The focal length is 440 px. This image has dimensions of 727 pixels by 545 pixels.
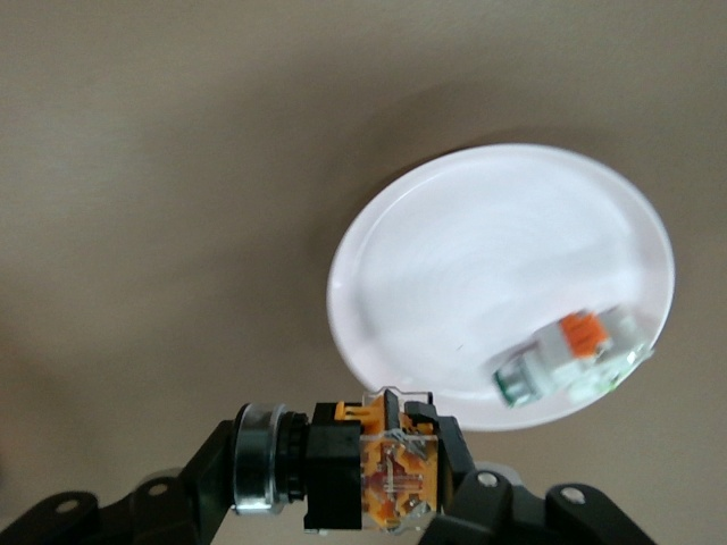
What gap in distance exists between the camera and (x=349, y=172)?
0.24m

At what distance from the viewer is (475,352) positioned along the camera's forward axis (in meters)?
0.29

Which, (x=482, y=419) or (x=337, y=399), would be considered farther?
(x=337, y=399)

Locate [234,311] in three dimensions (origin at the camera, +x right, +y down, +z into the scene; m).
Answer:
(-0.088, 0.025, 0.295)

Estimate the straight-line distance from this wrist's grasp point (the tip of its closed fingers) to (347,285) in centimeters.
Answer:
11.3

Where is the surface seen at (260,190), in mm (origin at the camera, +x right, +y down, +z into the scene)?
(-61, -48, 253)

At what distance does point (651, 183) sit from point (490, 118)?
9.3cm

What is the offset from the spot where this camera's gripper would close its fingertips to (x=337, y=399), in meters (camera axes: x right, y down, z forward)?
(-0.010, 0.032, 0.159)

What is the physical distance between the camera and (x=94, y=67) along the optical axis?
22.9 centimetres

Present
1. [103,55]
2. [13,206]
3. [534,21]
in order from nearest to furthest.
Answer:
1. [534,21]
2. [103,55]
3. [13,206]

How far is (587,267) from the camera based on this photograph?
250 mm

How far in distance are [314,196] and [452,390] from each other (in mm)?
159

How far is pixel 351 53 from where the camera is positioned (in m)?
0.21

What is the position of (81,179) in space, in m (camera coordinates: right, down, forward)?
(-0.170, -0.057, 0.261)

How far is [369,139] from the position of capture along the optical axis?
0.23m

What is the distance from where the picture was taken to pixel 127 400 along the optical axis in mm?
347

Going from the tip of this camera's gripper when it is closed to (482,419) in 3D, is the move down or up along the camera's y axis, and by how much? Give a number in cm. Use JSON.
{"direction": "down", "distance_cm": 3.9}

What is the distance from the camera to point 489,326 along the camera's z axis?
0.906 ft

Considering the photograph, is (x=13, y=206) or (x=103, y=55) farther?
(x=13, y=206)

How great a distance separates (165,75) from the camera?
0.747ft

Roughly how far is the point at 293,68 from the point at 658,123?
0.600ft

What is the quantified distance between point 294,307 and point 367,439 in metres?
0.16

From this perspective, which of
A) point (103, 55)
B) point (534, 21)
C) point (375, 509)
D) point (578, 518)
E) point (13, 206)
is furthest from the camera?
point (13, 206)

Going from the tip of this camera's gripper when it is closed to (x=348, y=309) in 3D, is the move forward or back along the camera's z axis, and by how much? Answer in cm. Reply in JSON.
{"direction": "forward", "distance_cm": 10.7}

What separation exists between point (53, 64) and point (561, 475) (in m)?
0.43

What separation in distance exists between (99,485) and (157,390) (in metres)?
0.15

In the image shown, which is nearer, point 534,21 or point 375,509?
point 375,509
